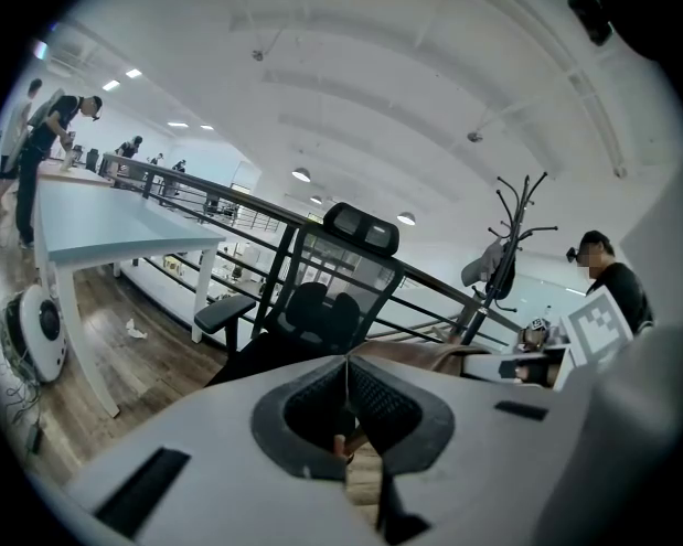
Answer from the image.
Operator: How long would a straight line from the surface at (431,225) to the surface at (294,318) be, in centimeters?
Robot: Close to 489.1 cm.
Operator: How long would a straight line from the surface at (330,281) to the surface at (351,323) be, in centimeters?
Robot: Close to 20.7 cm.
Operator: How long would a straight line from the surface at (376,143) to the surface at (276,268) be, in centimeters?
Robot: Close to 381.1 cm.
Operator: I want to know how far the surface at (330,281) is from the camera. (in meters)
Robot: Somewhere near 0.727 m.
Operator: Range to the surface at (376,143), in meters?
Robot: Approximately 3.141 m.
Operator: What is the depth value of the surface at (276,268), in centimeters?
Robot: 94.4 cm, roughly.
